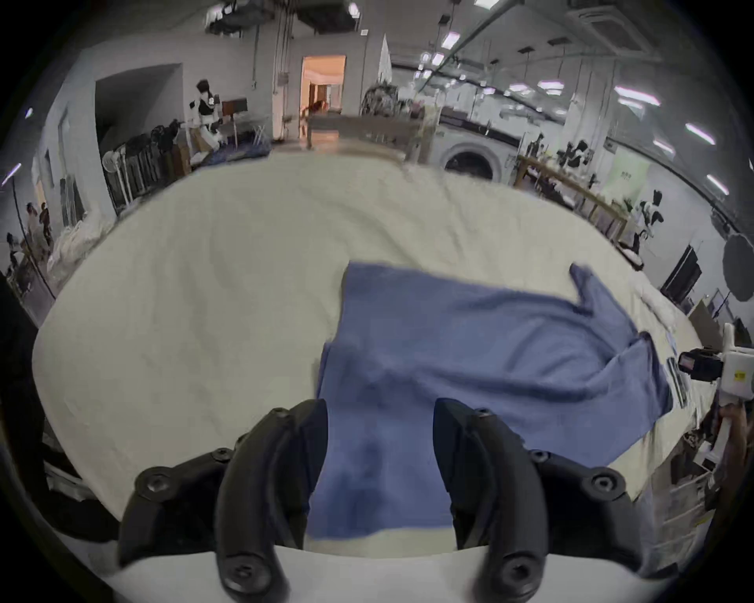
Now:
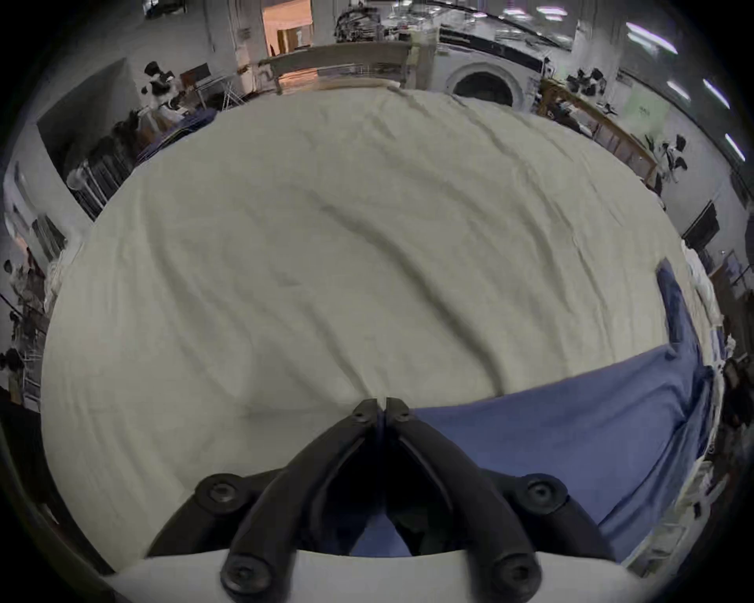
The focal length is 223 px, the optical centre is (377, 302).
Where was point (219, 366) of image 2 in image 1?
[298, 253]
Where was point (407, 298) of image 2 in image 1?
[383, 244]
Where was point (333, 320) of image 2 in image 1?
[353, 245]
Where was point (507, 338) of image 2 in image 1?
[426, 262]
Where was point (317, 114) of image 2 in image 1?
[346, 174]
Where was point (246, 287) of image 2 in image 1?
[315, 233]
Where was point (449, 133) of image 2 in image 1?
[421, 194]
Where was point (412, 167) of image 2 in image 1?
[395, 207]
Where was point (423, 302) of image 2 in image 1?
[390, 246]
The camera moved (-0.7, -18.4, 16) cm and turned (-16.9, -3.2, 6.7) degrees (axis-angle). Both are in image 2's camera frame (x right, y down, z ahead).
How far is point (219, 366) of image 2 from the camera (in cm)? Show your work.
Match in image 1: (298, 253)
Lens distortion: too large to triangulate
Estimated depth ≈ 11.7 cm
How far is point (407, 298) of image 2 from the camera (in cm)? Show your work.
Match in image 1: (383, 244)
Lens distortion: small
Corrected for the turn = (383, 244) rotated by (16.9, 3.2, -6.7) degrees = (385, 164)
Parallax in y = 164 - 298 = -134 px
Pixels from centre = 164 - 302 = -138 px
Depth = (focal length * move down - pixels from centre * move ahead) / parallax = (223 * (-18.4) - (-138) * 16) / (-134) = (-4103.2 - (-2208)) / (-134) = -1895.2 / (-134) = 14.1 cm
